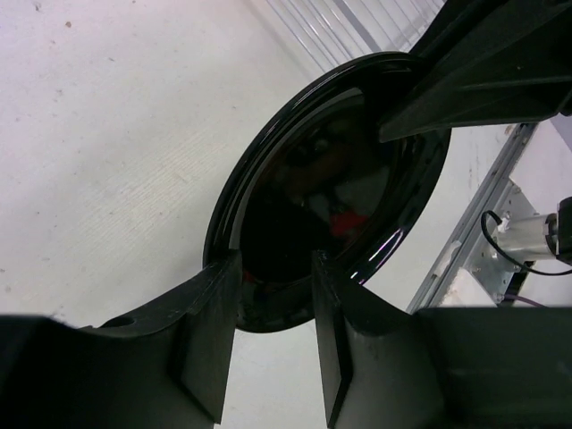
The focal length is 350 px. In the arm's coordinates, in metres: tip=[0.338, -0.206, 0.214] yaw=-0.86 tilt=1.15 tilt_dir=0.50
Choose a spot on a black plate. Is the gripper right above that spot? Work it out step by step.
Black plate: at (316, 183)
Going straight down, the gripper lands at: (259, 261)
Gap right in the image ~ 0.025 m
Gap up in the image ~ 0.038 m
Image right, in the arm's axes = (cos(yaw), sin(yaw)) = (cos(-0.86), sin(-0.86)) = (0.652, -0.758)
Image up, in the arm's axes = (-sin(yaw), cos(yaw)) = (0.758, 0.652)
Move = gap right * image right + gap up * image up = 0.025 * (0.652, -0.758) + 0.038 * (0.758, 0.652) = (0.045, 0.006) m
Target = tip + move = (0.338, -0.206) + (0.045, 0.006) = (0.383, -0.200) m
Distance to move = sqrt(0.045**2 + 0.006**2) = 0.045 m
Lined up (within 0.02 m)? 0.045 >= 0.02, so no
